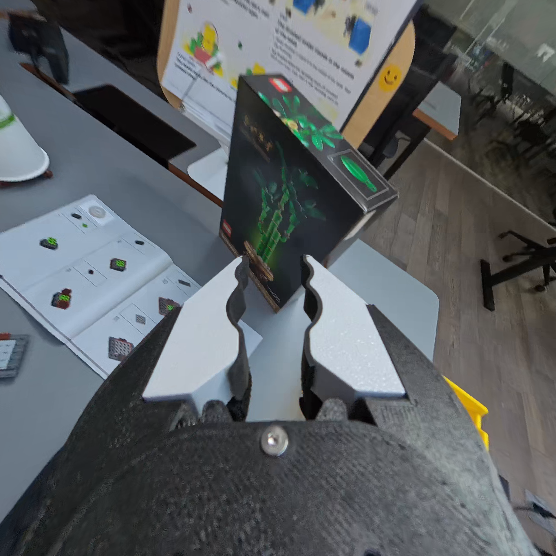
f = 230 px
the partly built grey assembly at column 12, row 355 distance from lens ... 26.8 centimeters
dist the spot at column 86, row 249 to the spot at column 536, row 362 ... 274.6 centimeters
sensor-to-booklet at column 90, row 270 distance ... 34.5 centimeters
